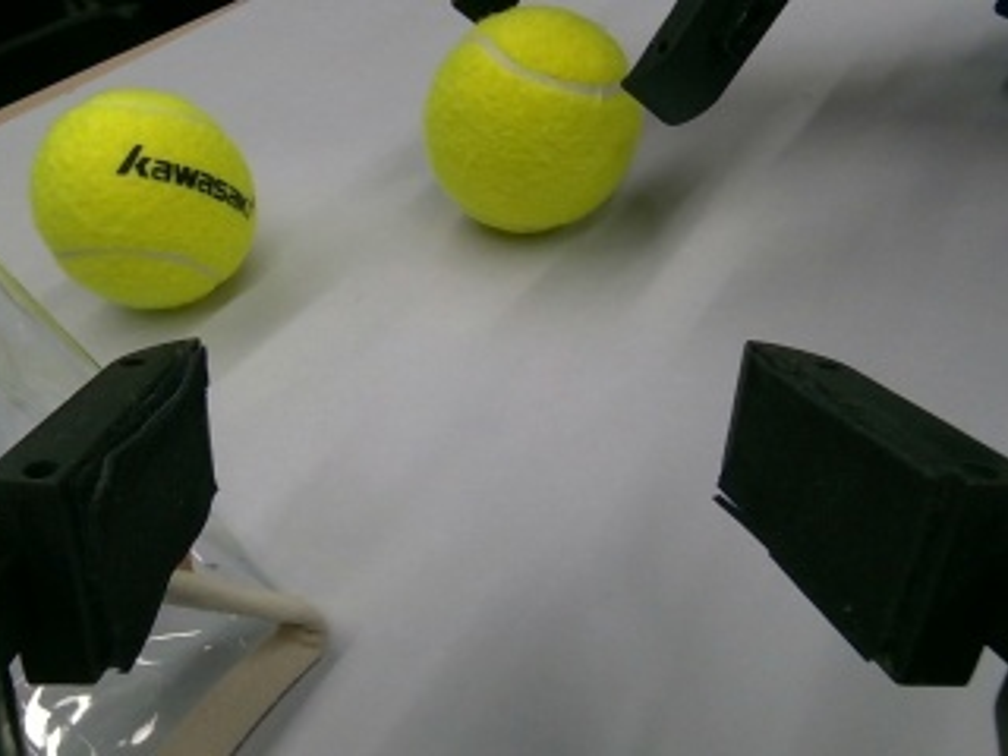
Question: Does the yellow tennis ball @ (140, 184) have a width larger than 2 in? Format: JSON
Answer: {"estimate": true}

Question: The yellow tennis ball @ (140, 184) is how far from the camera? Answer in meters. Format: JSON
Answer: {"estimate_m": 0.187}

